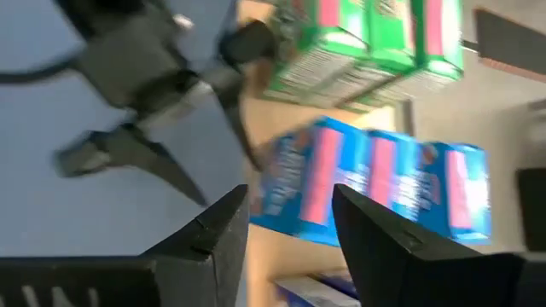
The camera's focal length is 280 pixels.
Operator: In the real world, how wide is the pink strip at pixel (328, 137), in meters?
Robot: Close to 0.013 m.
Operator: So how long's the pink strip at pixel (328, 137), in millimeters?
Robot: Around 55 mm, longest side.
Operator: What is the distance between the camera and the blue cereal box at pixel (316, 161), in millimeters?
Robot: 162 mm from the camera.
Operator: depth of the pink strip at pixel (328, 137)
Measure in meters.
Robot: The pink strip at pixel (328, 137) sits about 0.164 m away.
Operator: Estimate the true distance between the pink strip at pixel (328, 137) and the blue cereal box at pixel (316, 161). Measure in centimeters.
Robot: About 1.6 cm, straight-line.
